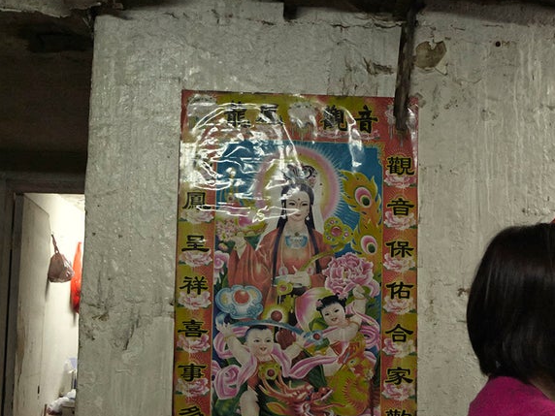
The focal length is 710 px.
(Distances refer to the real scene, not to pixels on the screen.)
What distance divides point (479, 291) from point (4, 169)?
3.80m

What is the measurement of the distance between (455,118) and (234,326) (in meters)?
1.04

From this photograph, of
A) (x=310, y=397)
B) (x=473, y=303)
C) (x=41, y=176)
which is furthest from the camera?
(x=41, y=176)

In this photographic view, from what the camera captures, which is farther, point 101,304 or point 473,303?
point 101,304

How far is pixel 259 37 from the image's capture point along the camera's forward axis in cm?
249

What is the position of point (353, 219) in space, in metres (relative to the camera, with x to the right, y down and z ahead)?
(0.26, 0.04, 2.38)

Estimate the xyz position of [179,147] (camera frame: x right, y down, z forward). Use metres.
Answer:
(-0.32, -0.20, 2.41)

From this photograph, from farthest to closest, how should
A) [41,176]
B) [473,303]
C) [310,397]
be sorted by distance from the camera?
[41,176] → [310,397] → [473,303]

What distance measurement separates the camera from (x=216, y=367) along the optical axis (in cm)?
229

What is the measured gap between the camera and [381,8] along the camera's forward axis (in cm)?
252

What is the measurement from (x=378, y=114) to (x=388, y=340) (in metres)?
0.77

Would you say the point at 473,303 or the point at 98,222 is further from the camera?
the point at 98,222

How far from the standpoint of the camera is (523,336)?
3.92 feet

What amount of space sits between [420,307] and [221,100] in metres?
0.97

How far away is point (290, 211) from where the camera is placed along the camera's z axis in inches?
94.0

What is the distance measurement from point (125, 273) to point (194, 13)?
0.92 m

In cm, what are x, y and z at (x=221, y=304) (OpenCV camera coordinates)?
(-18, 32, 232)

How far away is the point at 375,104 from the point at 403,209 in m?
0.38

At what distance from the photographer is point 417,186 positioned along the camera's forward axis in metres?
2.42

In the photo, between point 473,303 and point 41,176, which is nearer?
point 473,303

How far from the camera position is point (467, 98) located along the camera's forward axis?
2.48 metres

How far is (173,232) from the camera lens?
236 cm

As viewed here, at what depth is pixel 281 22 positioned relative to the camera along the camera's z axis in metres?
2.50
